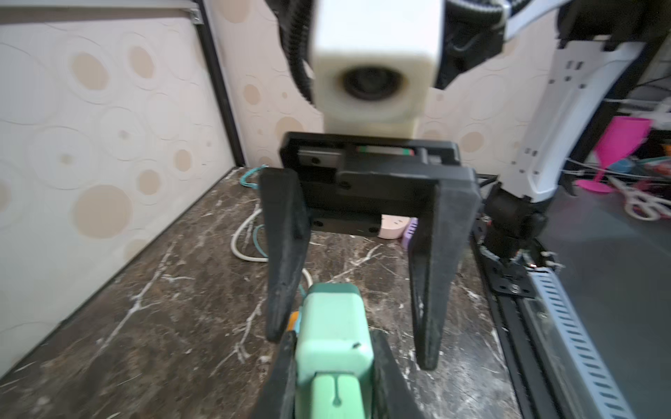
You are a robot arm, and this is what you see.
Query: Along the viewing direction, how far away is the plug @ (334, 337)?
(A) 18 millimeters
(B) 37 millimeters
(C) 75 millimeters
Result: C
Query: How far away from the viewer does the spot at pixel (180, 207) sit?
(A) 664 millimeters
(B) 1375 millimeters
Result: A
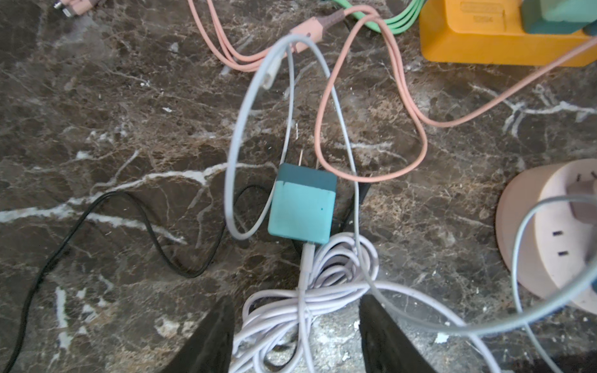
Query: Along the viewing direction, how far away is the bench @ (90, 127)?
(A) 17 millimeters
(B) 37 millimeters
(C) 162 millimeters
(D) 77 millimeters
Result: C
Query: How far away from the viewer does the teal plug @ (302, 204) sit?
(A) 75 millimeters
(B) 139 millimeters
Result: B
